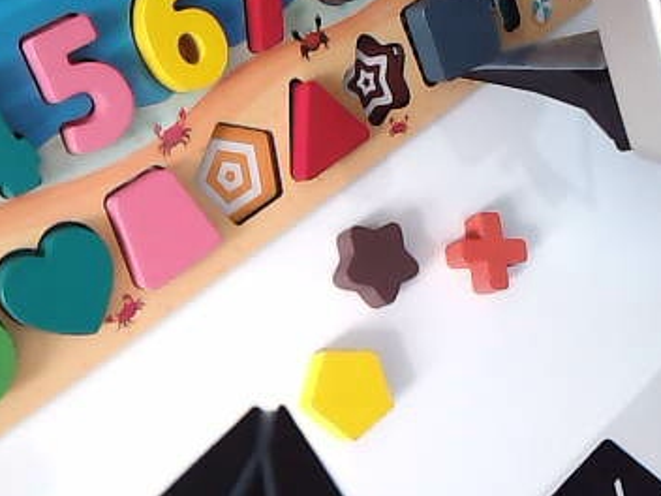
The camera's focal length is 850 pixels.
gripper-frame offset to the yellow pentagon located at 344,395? 1.1 cm to the right, then 9.3 cm down, then 15.5 cm forward
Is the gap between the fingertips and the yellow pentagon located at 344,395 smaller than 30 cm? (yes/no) Yes
